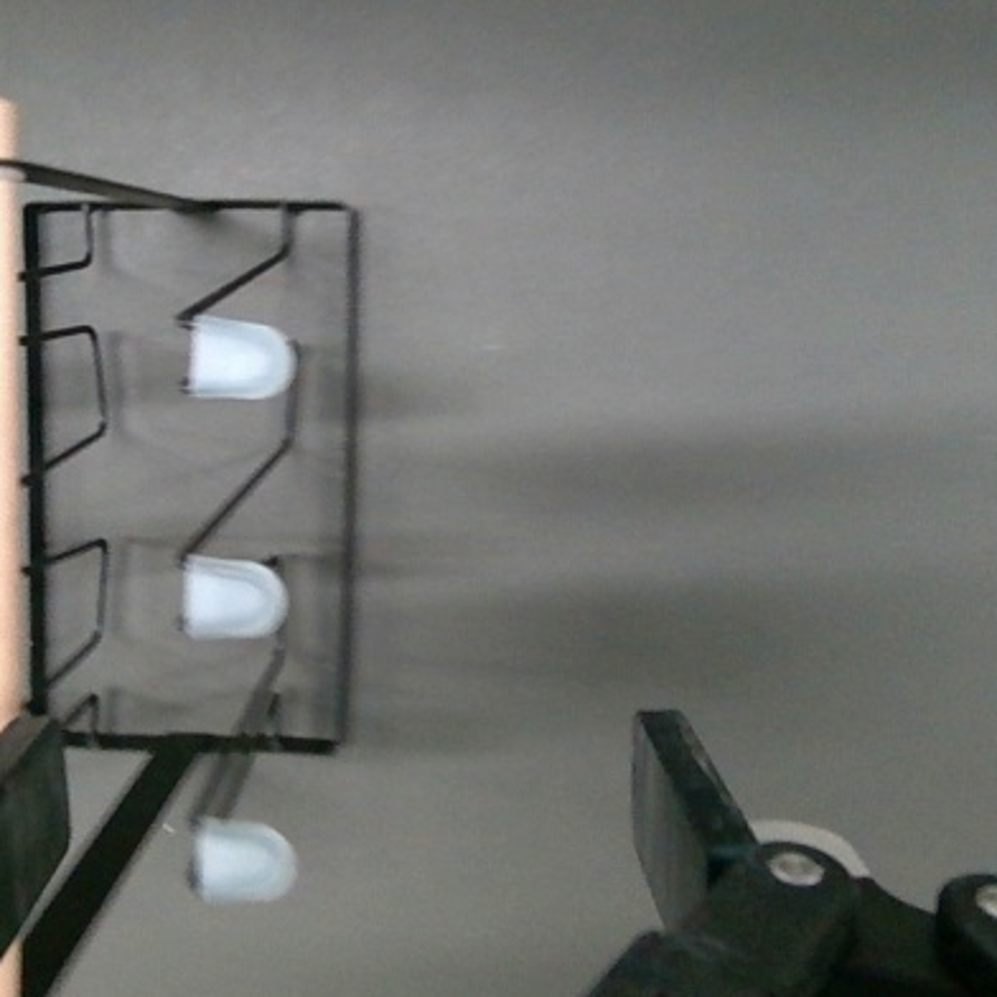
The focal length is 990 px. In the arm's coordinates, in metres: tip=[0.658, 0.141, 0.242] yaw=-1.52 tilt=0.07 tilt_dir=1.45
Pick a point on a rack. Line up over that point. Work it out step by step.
Rack: at (316, 474)
Spot straight below the gripper: (431, 514)
Offset right in the picture ~ -0.047 m
Offset up in the picture ~ 0.016 m
Picture right, in the arm's axes = (cos(yaw), sin(yaw)) = (cos(-1.52), sin(-1.52)) = (0.051, -0.999)
Picture up, in the arm's axes = (-sin(yaw), cos(yaw)) = (0.999, 0.051)
Move = offset right * picture right + offset up * picture up = -0.047 * (0.051, -0.999) + 0.016 * (0.999, 0.051) = (0.014, 0.048) m
Goal = tip + move = (0.658, 0.141) + (0.014, 0.048) = (0.672, 0.189) m
Length of the move = sqrt(0.014**2 + 0.048**2) = 0.050 m
Lined up to begin with (within 0.02 m)? 0.050 >= 0.02, so no
